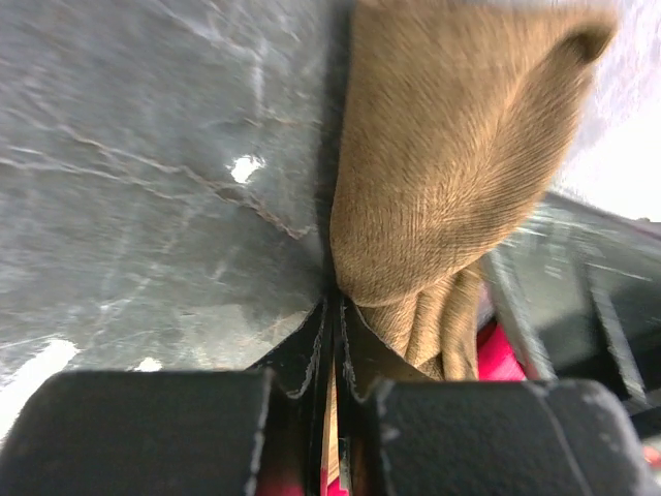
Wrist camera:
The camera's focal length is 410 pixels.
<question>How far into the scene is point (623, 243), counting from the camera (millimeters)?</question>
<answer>112 mm</answer>
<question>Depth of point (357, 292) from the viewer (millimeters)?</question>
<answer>125 mm</answer>
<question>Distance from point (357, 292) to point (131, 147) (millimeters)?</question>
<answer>75 mm</answer>
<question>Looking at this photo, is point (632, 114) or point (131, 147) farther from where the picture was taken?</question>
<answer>point (632, 114)</answer>
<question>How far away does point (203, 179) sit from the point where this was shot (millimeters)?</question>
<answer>87 mm</answer>
